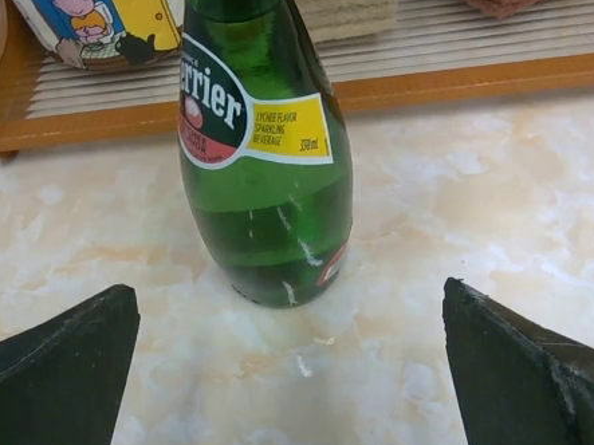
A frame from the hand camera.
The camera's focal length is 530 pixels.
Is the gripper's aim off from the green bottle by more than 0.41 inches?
Yes
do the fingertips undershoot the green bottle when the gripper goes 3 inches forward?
No
